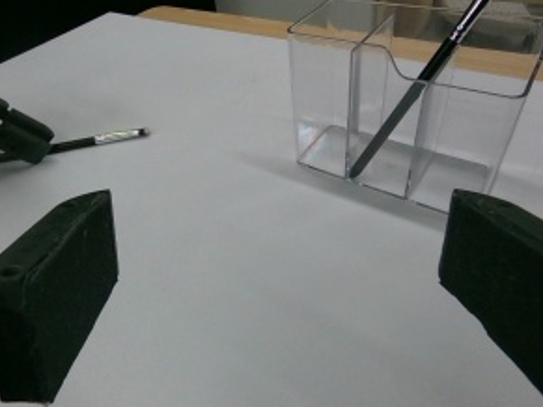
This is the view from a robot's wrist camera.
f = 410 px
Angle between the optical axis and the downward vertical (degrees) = 46
